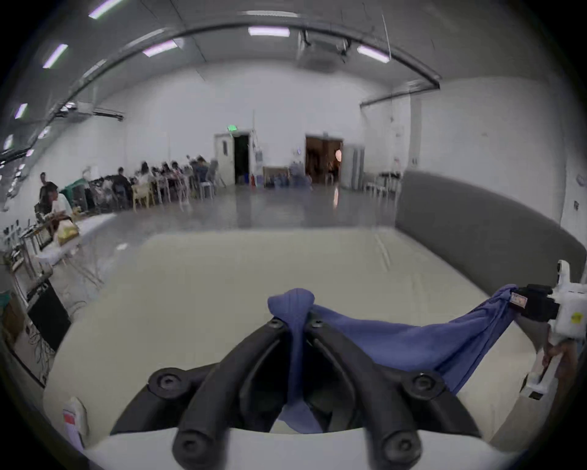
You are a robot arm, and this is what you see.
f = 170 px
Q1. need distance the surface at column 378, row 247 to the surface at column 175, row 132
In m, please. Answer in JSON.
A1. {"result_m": 7.599}

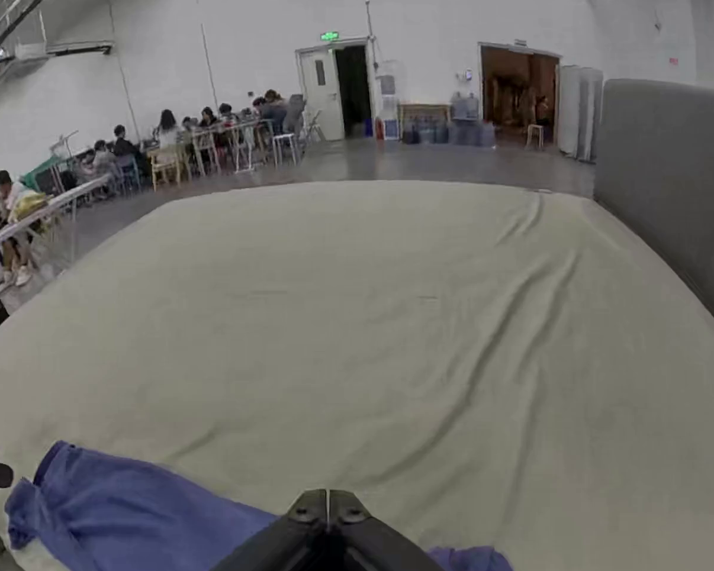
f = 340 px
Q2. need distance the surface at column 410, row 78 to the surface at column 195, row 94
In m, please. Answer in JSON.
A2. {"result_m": 4.586}

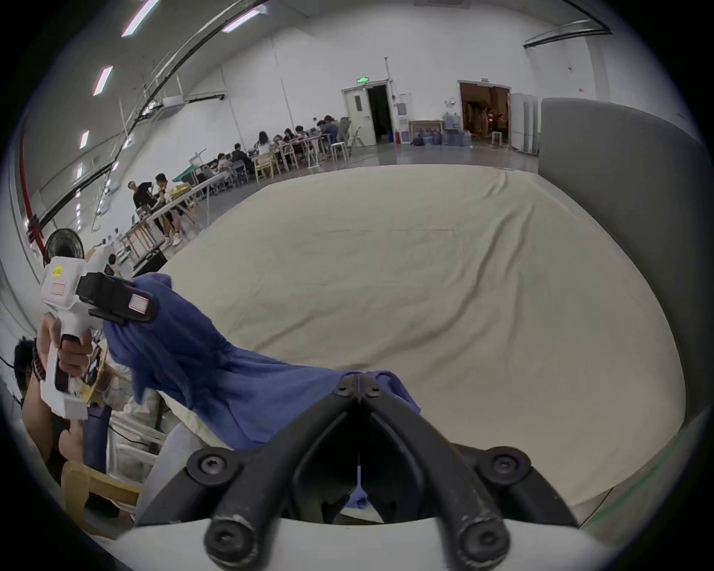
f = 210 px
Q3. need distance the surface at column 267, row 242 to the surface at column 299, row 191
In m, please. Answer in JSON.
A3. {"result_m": 0.570}

